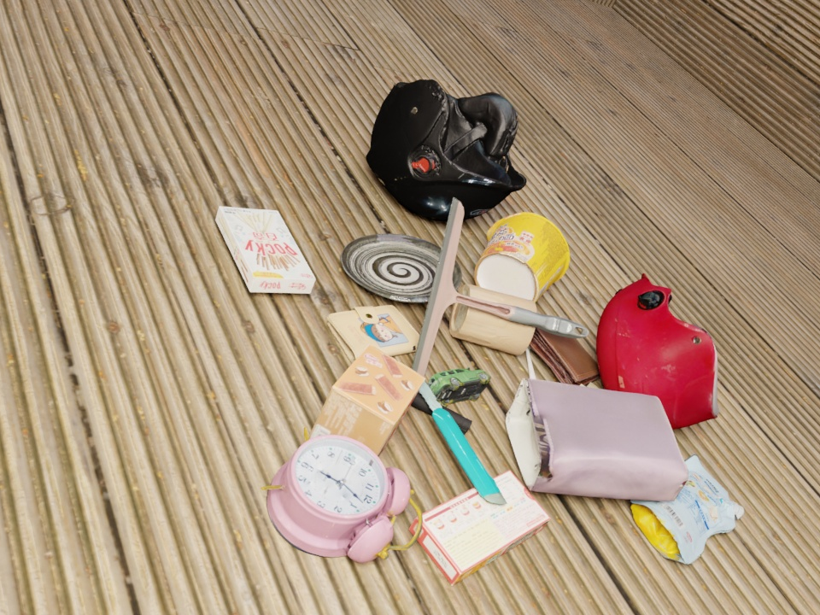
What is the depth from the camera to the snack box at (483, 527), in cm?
86.7
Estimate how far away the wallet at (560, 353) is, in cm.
118.1
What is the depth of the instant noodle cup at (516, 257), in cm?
123.7
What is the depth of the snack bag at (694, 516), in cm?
104.5
